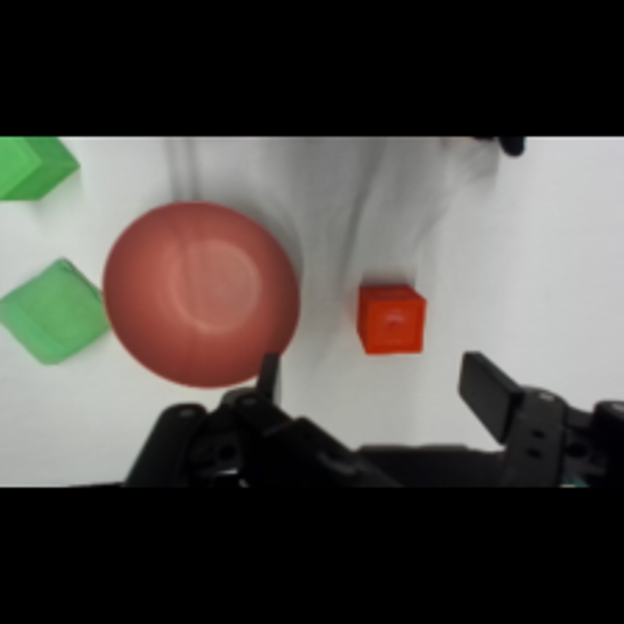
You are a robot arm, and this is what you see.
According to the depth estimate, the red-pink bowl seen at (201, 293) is 35.4 cm from the camera.
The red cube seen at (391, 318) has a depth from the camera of 31.9 cm.
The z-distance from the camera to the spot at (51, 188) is 31.8 cm.
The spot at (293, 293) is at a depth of 31.0 cm.
